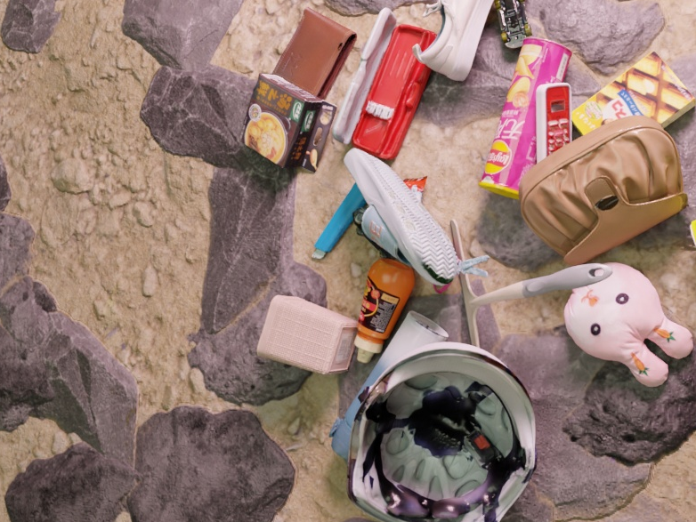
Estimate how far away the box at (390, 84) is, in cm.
117.3
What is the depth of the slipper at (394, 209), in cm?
110.8
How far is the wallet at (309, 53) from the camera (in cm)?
126.5
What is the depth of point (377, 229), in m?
1.158
